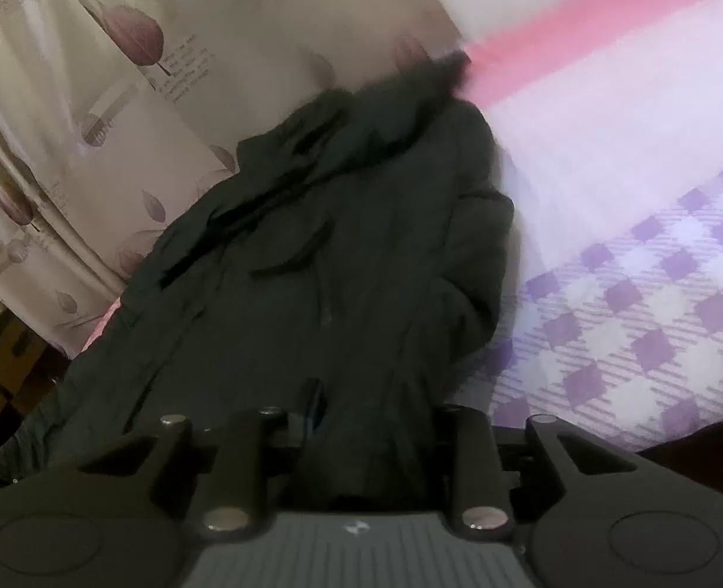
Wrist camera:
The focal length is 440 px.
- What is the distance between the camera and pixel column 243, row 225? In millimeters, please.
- 437 millimeters, roughly.
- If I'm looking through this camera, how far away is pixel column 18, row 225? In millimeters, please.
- I'd say 865 millimeters.
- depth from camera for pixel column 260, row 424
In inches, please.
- Approximately 4 inches.
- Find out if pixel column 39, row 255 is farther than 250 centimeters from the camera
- No
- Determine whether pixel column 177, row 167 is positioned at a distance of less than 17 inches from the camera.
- No
